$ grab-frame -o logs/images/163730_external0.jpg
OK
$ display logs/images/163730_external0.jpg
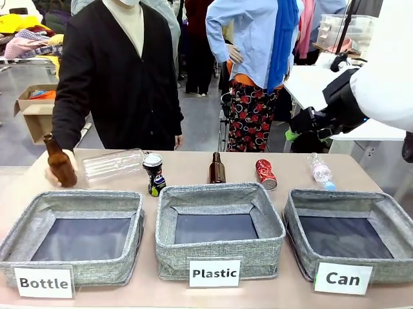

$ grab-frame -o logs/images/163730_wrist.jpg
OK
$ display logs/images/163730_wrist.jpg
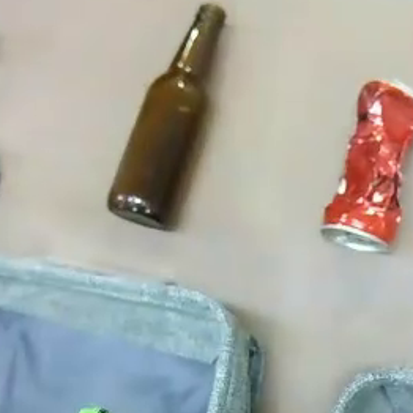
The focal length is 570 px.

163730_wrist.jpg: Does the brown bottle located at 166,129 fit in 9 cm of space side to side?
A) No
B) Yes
B) Yes
